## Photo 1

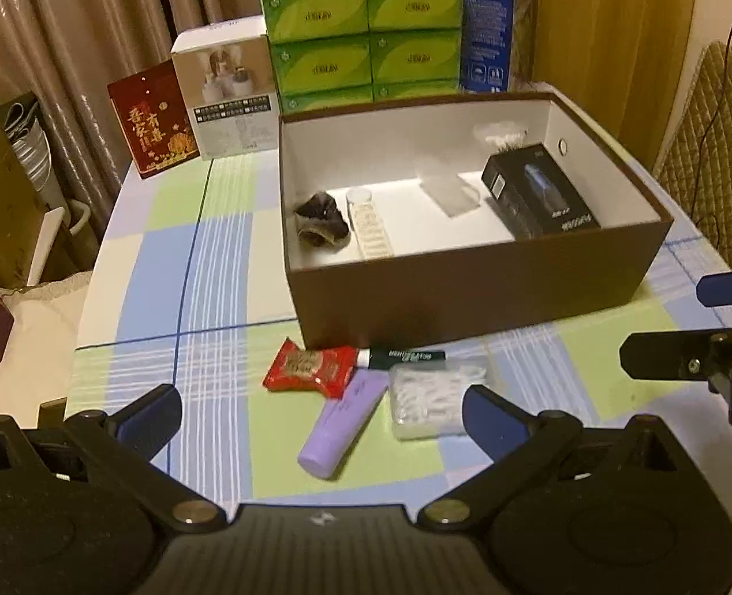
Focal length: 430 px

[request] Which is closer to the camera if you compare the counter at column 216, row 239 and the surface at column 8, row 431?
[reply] It's the surface at column 8, row 431.
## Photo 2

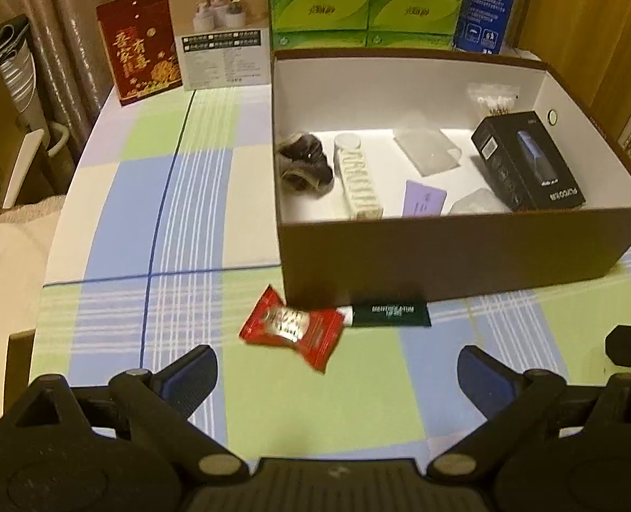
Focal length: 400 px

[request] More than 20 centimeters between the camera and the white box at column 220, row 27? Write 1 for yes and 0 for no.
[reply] 1
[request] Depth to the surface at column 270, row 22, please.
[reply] Estimated at 46.9 centimeters.
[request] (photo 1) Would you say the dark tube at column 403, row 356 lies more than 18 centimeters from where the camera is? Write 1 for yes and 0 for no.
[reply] 1
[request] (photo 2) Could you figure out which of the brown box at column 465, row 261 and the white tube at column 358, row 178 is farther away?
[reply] My answer is the white tube.
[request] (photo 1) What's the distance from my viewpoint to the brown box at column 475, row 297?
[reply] Maybe 33.7 centimeters.
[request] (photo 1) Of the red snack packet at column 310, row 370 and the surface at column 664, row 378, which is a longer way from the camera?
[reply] Looks like the red snack packet at column 310, row 370.
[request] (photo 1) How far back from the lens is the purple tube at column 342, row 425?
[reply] I'd estimate 31.1 centimeters.
